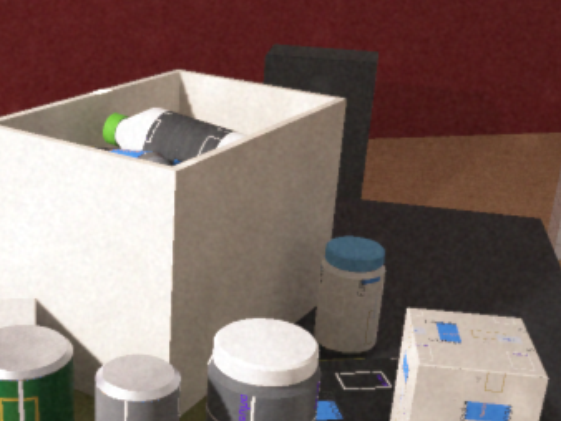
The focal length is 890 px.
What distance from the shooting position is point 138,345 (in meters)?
0.709

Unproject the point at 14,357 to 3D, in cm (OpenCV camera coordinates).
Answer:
(-18.1, 10.0, 59.1)

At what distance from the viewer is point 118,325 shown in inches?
28.09

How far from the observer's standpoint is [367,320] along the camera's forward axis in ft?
2.789

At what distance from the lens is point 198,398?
0.758 metres

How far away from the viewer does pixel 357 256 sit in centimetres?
83.0

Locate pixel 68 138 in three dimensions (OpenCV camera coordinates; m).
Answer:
(-0.198, -0.068, 0.825)

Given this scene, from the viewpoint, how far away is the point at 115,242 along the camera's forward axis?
690 mm

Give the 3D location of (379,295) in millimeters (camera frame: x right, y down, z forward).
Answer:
(92, 81, 851)

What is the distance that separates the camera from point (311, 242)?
0.901 metres

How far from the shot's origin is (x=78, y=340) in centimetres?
74.1

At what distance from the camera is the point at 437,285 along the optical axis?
3.390 ft
